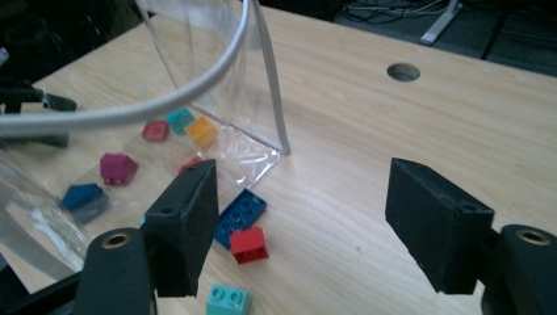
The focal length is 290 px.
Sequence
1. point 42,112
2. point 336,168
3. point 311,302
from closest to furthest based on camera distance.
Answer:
point 311,302 < point 336,168 < point 42,112

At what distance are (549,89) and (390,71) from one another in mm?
210

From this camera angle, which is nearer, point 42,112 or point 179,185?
point 179,185

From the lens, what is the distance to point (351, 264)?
0.27m

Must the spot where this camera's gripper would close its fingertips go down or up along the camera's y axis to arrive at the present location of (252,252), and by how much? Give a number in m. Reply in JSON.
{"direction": "down", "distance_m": 0.084}

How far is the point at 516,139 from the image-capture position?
0.34m

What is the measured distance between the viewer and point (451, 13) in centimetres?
168.7

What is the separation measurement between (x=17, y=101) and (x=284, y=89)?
0.38 m

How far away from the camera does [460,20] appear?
5.655 feet

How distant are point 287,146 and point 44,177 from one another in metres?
0.32

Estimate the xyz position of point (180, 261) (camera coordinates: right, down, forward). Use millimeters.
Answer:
(-23, 25, 69)

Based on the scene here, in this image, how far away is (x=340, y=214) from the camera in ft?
1.00

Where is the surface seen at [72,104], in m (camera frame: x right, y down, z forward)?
(-0.323, -0.084, 0.446)

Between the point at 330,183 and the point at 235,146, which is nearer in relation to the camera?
the point at 330,183

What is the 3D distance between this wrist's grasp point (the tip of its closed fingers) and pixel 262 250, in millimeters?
185

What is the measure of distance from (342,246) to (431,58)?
0.36 m

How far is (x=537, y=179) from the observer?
31.0cm

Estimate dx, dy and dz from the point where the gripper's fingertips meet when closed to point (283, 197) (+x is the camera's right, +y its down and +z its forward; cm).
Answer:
(-0.3, 3.9, 21.2)

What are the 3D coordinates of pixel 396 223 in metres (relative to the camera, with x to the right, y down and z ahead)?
(0.039, 0.022, 0.095)

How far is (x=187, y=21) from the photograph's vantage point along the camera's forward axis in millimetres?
307

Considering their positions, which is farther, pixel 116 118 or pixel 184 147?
pixel 184 147

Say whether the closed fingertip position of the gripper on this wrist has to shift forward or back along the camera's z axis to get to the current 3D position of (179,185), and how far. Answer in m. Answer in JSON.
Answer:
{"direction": "back", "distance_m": 0.031}

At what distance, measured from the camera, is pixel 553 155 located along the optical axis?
327mm

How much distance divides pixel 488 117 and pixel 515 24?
72.37 inches

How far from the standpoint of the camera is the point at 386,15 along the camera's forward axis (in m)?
1.84

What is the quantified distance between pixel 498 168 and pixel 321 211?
209 millimetres

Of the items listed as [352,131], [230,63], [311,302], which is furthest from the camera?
[352,131]
